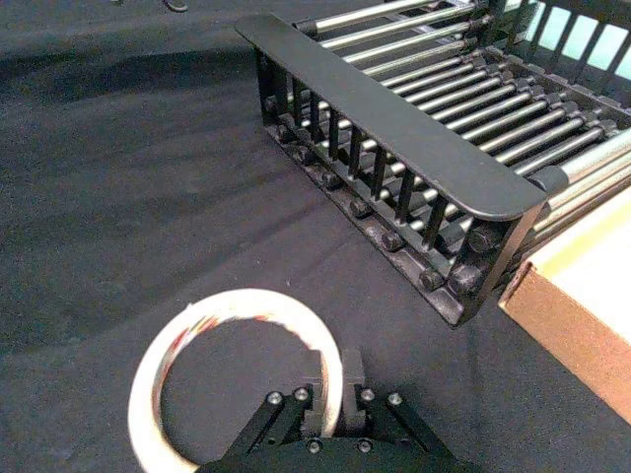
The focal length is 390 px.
**Question:** Can you tell me whether the black box near 395,119 or the point at 317,278 is closer to the camera?
**Answer:** black box near 395,119

**Question:** Give me the depth of the point at 603,129. Give it in cm.
**Answer:** 29.6

**Question:** Estimate how far from the lens the white tape near 146,393 is. Give it in cm.
**Answer:** 17.3

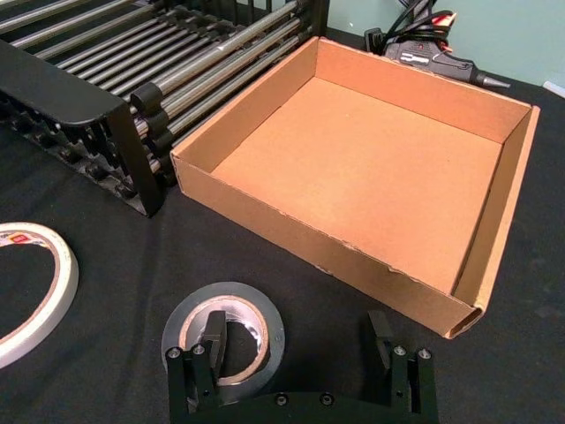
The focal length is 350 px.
**Question:** Can you tell me whether the silver roll near 269,364 or the point at 403,132 is closer to the camera?
**Answer:** silver roll near 269,364

**Question:** Give me the depth of the point at 18,239. Give it in cm.
**Answer:** 22.6

**Question:** Estimate how far from the lens the point at 113,123 is. Give it in cm.
**Answer:** 18.0

